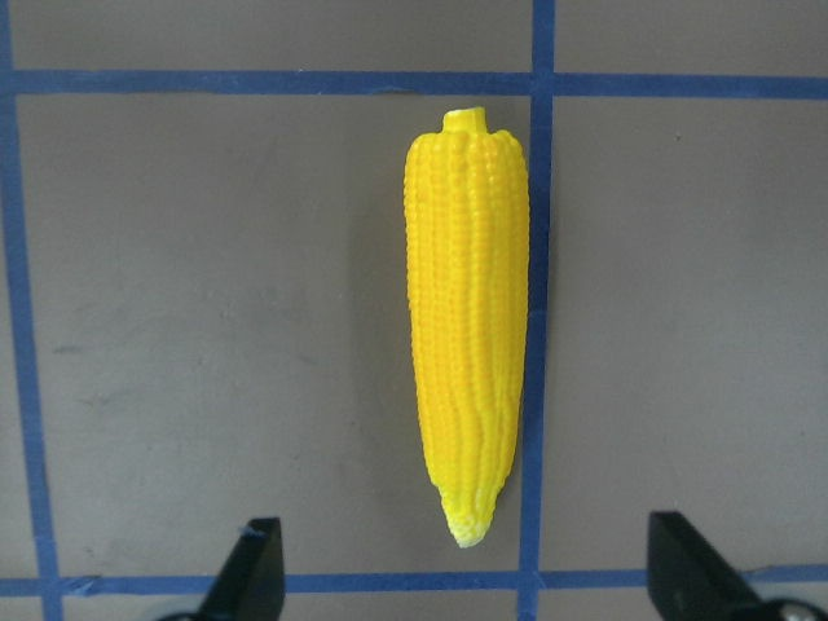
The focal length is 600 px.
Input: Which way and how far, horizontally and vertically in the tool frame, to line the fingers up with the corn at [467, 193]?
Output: 7 millimetres to the right / 96 millimetres up.
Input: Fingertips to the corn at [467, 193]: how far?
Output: 124 millimetres.
